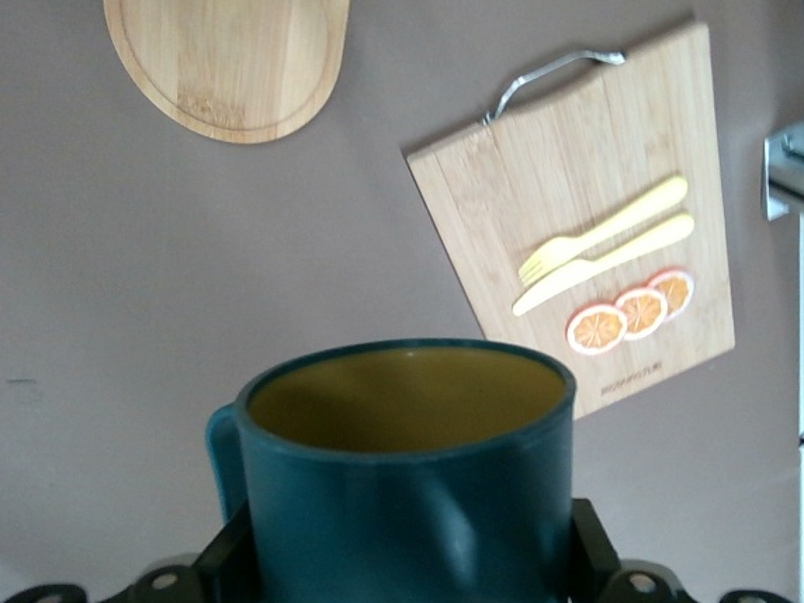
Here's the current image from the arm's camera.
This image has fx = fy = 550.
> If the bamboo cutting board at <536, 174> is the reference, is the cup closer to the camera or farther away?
Closer
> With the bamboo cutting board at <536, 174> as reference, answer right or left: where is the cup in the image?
Left
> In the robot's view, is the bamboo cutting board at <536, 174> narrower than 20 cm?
Nope
